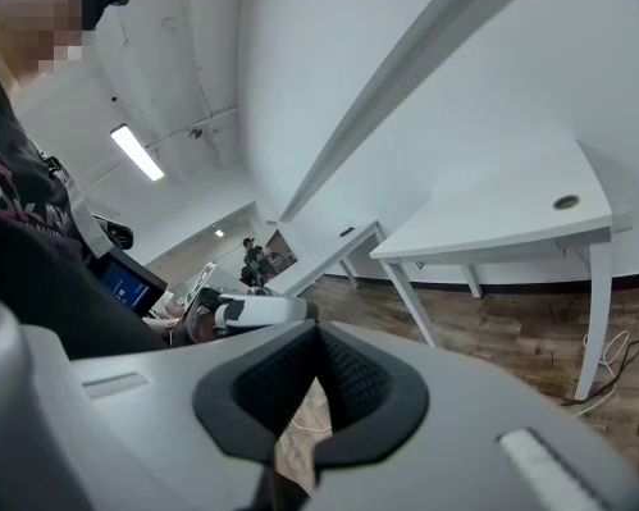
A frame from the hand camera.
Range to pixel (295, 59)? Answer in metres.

0.92 meters

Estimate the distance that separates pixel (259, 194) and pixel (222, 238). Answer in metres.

1.60 meters

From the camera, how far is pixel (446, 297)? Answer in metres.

1.28 meters

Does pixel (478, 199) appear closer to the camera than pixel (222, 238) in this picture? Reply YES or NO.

YES

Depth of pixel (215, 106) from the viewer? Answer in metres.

1.89 meters

